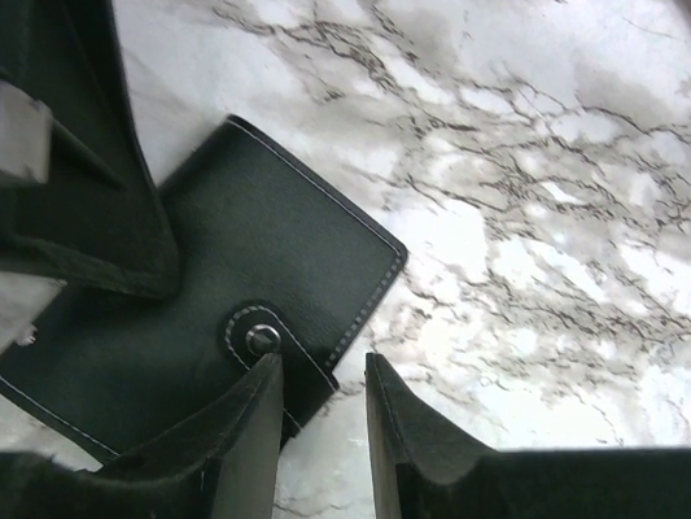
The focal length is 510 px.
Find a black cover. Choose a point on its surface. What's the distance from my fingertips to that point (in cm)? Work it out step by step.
Where the fingertips would meet: pixel (324, 367), depth: about 14.9 cm
Black cover: pixel (280, 252), depth: about 15.7 cm
Ahead = object depth - fingertip depth = 15.7 - 14.9 = 0.8 cm
Right of the fingertips: about -1.4 cm
Down from the fingertips: about -3.4 cm
Distance = sqrt(ahead^2 + right^2 + down^2) = sqrt(0.8^2 + (-1.4)^2 + (-3.4)^2) = 3.8 cm
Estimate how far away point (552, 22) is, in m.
0.212
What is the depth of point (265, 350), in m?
0.153
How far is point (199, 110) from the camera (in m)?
0.168
